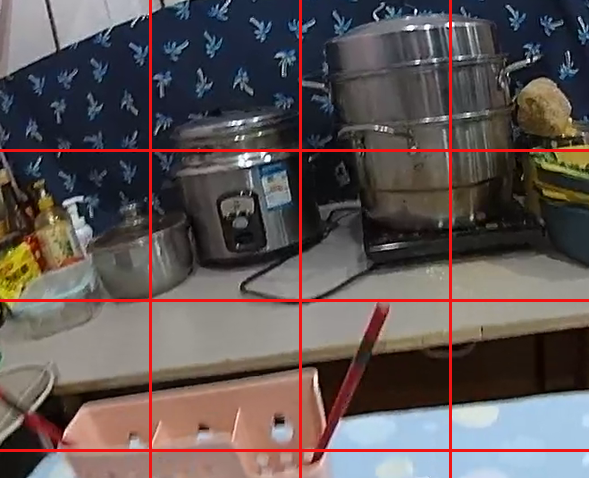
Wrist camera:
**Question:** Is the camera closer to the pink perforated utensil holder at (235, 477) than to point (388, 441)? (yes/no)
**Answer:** Yes.

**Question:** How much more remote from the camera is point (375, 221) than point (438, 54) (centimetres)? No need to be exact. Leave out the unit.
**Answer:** 16

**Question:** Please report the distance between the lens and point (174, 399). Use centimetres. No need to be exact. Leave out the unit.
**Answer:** 39

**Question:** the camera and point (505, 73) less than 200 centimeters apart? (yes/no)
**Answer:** Yes.

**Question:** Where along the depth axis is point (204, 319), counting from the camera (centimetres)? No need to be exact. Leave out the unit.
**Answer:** 80

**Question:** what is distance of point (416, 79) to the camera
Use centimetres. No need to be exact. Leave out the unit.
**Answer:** 75

